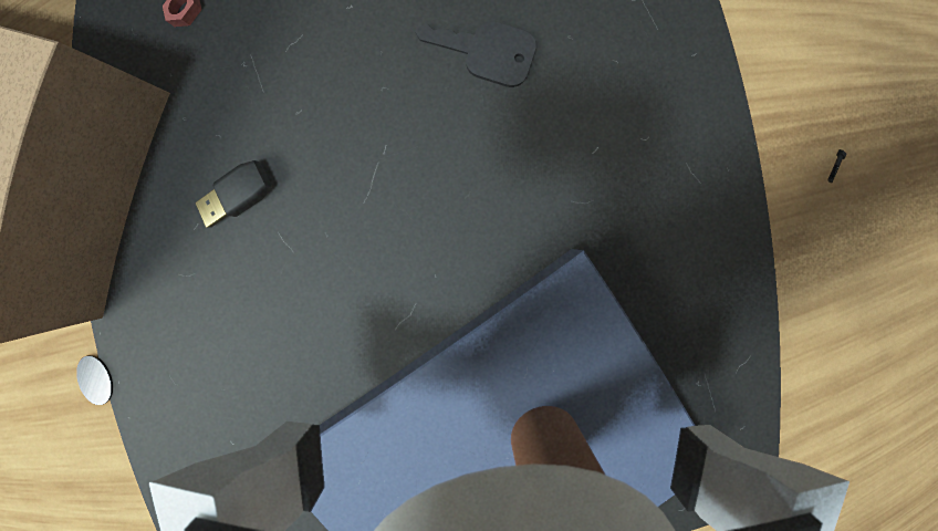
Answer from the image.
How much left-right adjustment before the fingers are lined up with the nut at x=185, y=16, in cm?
left: 13.7 cm
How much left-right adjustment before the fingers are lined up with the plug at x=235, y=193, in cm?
left: 10.2 cm
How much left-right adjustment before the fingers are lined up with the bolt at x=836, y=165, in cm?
right: 16.7 cm
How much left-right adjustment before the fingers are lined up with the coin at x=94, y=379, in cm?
left: 19.7 cm
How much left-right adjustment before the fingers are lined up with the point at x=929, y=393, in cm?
right: 27.2 cm
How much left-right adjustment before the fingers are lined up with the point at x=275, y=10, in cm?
left: 9.4 cm
